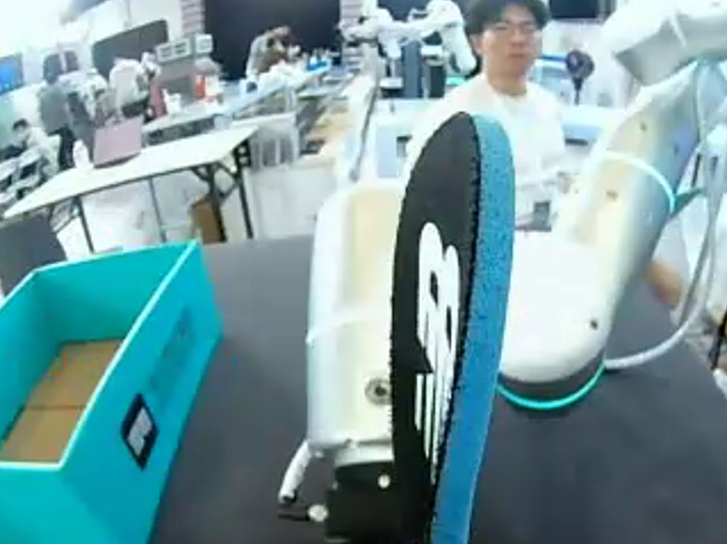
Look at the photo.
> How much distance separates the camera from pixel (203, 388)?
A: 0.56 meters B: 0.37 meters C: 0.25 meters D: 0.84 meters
A
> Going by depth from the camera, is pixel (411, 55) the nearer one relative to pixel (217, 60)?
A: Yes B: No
A
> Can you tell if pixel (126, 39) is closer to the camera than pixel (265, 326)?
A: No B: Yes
A
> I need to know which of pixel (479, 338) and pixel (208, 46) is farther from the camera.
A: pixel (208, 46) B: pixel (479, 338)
A
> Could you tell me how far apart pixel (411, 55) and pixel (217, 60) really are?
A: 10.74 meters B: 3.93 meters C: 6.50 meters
B
